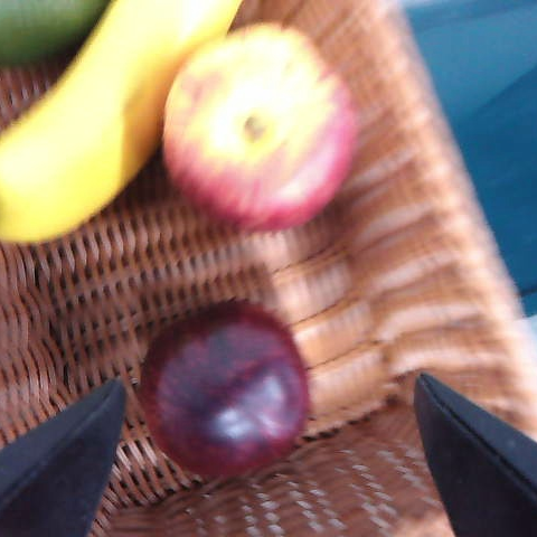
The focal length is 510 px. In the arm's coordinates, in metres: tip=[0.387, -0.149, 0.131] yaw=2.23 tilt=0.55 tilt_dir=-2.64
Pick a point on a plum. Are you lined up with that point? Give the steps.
Plum: pixel (225, 386)
Going straight down, the gripper lands at: (264, 385)
Offset right in the picture ≈ -0.011 m
Offset up in the picture ≈ 0.000 m
Picture right, in the arm's axes = (cos(yaw), sin(yaw)) = (cos(2.23), sin(2.23)) = (-0.612, 0.790)
Picture up, in the arm's axes = (-sin(yaw), cos(yaw)) = (-0.790, -0.612)
Move = offset right · picture right + offset up · picture up = -0.011 · (-0.612, 0.790) + 0.000 · (-0.790, -0.612) = (0.007, -0.009) m
New position = tip + move = (0.387, -0.149) + (0.007, -0.009) = (0.394, -0.158) m
Distance to move = √(0.007² + (-0.009)²) = 0.011 m
Lined up (within 0.02 m)? 0.011 < 0.02, so yes
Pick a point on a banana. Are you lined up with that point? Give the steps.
Banana: pixel (74, 145)
Going straight down, the gripper lands at: (264, 385)
Offset right in the picture ≈ -0.061 m
Offset up in the picture ≈ 0.078 m
Picture right, in the arm's axes = (cos(yaw), sin(yaw)) = (cos(2.23), sin(2.23)) = (-0.612, 0.790)
Picture up, in the arm's axes = (-sin(yaw), cos(yaw)) = (-0.790, -0.612)
Move = offset right · picture right + offset up · picture up = -0.061 · (-0.612, 0.790) + 0.078 · (-0.790, -0.612) = (-0.024, -0.096) m
New position = tip + move = (0.387, -0.149) + (-0.024, -0.096) = (0.363, -0.245) m
Distance to move = √((-0.024)² + (-0.096)²) = 0.099 m
Lined up (within 0.02 m)? 0.099 ≥ 0.02, so no
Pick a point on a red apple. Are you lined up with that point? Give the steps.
Red apple: pixel (257, 124)
Going straight down, the gripper lands at: (264, 385)
Offset right in the picture ≈ -0.002 m
Offset up in the picture ≈ 0.082 m
Picture right, in the arm's axes = (cos(yaw), sin(yaw)) = (cos(2.23), sin(2.23)) = (-0.612, 0.790)
Picture up, in the arm's axes = (-sin(yaw), cos(yaw)) = (-0.790, -0.612)
Move = offset right · picture right + offset up · picture up = -0.002 · (-0.612, 0.790) + 0.082 · (-0.790, -0.612) = (-0.064, -0.052) m
New position = tip + move = (0.387, -0.149) + (-0.064, -0.052) = (0.323, -0.201) m
Distance to move = √((-0.064)² + (-0.052)²) = 0.082 m
Lined up (within 0.02 m)? 0.082 ≥ 0.02, so no
